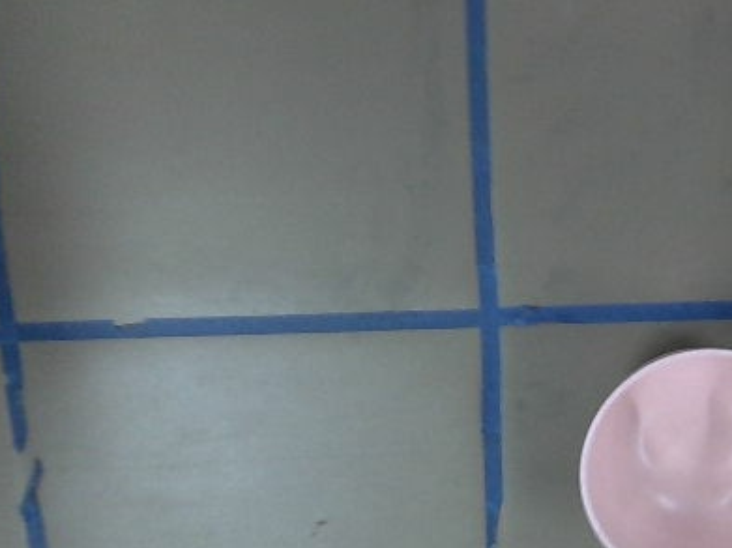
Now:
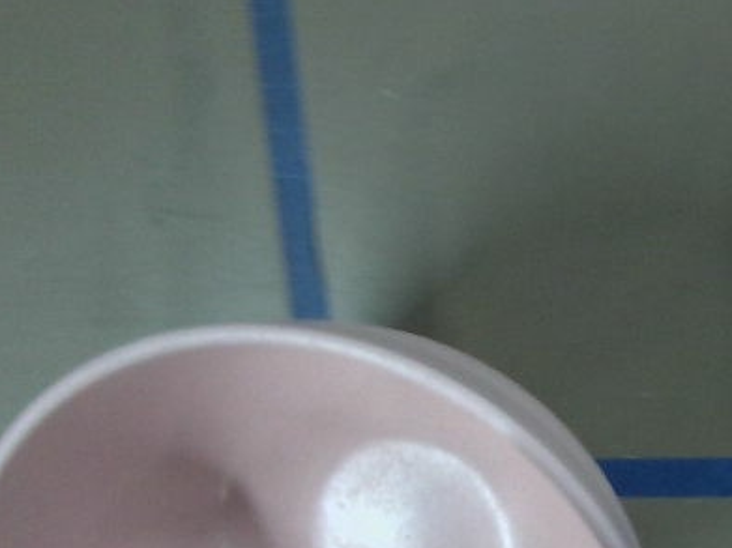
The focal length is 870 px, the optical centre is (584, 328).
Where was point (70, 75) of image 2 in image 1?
[368, 116]
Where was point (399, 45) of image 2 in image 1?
[535, 110]
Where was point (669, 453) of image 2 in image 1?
[653, 302]
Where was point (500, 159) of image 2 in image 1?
[580, 164]
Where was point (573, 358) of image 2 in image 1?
[610, 257]
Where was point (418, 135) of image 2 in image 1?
[542, 152]
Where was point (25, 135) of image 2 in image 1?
[341, 145]
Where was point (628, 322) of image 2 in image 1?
[636, 240]
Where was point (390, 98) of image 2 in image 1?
[529, 134]
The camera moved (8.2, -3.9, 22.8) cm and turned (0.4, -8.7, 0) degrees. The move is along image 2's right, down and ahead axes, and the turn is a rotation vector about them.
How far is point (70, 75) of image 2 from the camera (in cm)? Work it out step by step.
Same point in image 1: (368, 116)
Lens distortion: small
Corrected for the turn = (368, 116) rotated by (-0.4, 8.7, 0) degrees = (504, 128)
Disparity in x = 504 − 70 = 434 px
Pixels from centre = 504 − 584 = -80 px
Depth = (focal length × move right − pixels from centre × move ahead) / disparity = (870 × 8.2 − (-80) × 22.8) / 434 = (7134 − (-1824)) / 434 = 8958 / 434 = 20.6 cm
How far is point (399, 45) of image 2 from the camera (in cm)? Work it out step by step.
Same point in image 1: (535, 110)
Lens distortion: small
Corrected for the turn = (535, 110) rotated by (-0.4, 8.7, 0) degrees = (667, 116)
Disparity in x = 667 − 399 = 268 px
Pixels from centre = 667 − 584 = 83 px
Depth = (focal length × move right − pixels from centre × move ahead) / disparity = (870 × 8.2 − 83 × 22.8) / 268 = (7134 − 1892.4) / 268 = 5241.6 / 268 = 19.6 cm
